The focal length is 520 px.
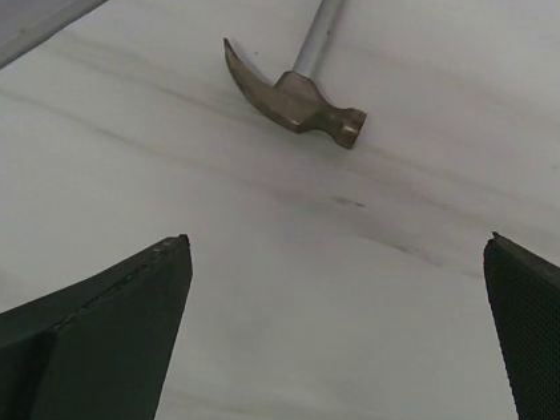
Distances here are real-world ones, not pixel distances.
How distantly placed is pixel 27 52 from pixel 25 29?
0.59 inches

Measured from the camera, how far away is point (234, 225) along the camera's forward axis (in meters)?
0.250

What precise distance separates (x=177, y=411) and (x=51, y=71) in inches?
6.82

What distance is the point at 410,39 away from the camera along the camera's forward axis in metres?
0.291

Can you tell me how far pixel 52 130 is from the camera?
259mm

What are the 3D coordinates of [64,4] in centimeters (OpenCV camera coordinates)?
(-11.4, -10.9, 28.3)

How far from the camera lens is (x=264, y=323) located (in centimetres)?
23.8

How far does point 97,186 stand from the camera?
0.252m

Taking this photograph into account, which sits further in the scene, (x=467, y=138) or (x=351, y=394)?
(x=467, y=138)

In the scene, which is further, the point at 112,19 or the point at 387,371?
the point at 112,19

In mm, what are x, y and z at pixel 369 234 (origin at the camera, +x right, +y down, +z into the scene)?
(44, 12, 254)

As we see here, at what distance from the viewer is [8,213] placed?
9.70 inches

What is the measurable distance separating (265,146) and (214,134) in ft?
0.084

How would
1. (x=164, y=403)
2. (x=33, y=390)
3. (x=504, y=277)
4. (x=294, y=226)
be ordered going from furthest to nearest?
(x=294, y=226)
(x=164, y=403)
(x=504, y=277)
(x=33, y=390)

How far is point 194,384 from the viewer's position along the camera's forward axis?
0.753 feet

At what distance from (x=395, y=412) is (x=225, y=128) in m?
0.156

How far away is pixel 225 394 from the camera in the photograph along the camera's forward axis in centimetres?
22.9

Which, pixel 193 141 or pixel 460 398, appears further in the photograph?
pixel 193 141

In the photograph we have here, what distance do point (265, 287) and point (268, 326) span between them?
0.017 metres

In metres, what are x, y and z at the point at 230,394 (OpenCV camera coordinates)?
(-0.020, 0.078, 0.229)

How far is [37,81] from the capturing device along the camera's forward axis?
265 mm

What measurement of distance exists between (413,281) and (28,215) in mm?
179

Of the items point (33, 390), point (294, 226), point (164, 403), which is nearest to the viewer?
point (33, 390)
